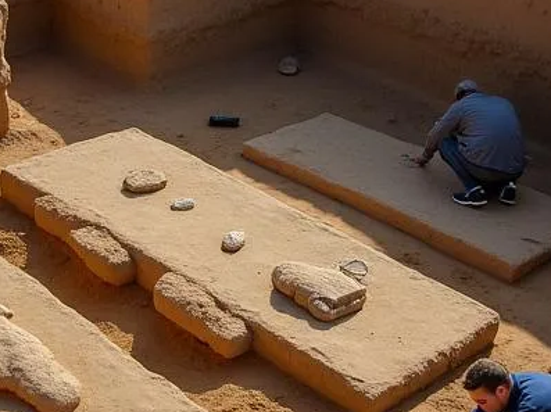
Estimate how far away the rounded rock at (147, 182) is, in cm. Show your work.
Opposite edges: (121, 184), (167, 181)
Real size: about 31.6 cm
Size in the image = sqrt((167 - 121)^2 + (184 - 181)^2) = 46 px
Focal length: about 1060 px
Distance = focal length * real size / size in the image = 1060 * 31.6 / 46 = 728.2 cm
